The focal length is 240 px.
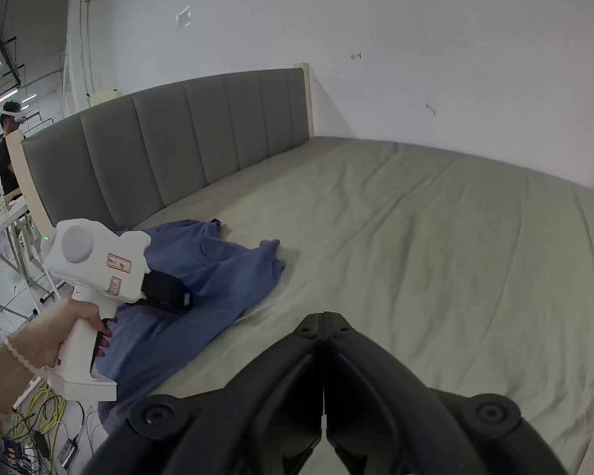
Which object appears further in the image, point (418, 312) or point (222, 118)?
point (222, 118)

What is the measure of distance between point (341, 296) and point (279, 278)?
0.10 metres

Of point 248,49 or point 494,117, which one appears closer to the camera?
point 494,117

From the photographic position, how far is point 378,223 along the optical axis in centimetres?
45.7

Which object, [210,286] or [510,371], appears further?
[210,286]

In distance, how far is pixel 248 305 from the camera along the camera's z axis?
33.7 cm

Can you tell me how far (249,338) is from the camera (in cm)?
29.3

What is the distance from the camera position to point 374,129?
0.97 m

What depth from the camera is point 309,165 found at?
78.1 cm

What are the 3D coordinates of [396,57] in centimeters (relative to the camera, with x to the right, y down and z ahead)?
(38.8, -72.4, 72.9)

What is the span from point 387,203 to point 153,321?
1.678 feet

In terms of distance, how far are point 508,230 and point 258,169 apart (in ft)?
2.51

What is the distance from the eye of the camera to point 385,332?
0.27 m

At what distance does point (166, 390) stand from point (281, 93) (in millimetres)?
1032

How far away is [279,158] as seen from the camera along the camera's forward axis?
88.9cm

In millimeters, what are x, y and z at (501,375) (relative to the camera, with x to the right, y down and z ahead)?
(227, 168, 179)

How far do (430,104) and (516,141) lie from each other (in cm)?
38.7

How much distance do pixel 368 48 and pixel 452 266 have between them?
947 mm

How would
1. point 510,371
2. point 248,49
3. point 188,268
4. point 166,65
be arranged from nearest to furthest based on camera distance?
point 510,371 → point 188,268 → point 248,49 → point 166,65

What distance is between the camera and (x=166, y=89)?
0.54 m

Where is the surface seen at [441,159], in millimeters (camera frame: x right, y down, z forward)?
(507, -269, 713)

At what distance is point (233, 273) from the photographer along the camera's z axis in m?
0.38

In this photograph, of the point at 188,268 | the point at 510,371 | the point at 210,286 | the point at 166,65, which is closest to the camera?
the point at 510,371
